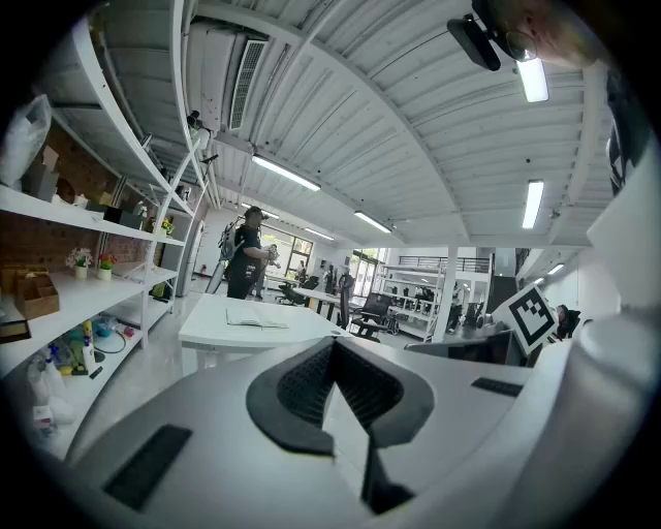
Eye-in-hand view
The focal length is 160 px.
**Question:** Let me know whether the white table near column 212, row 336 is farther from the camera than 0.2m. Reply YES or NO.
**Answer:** YES.

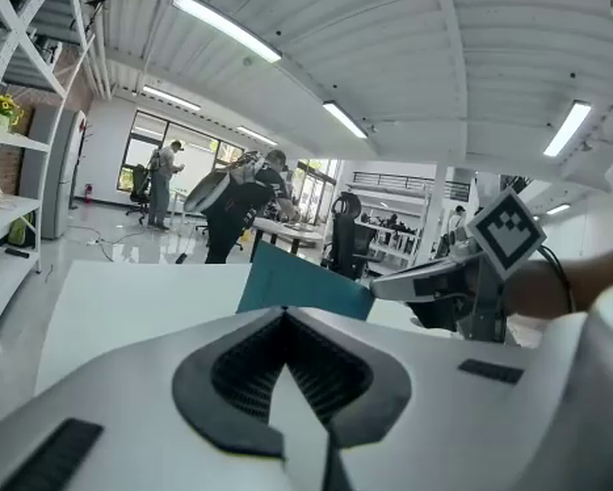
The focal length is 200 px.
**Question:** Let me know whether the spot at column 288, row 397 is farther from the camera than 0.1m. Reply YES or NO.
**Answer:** YES.

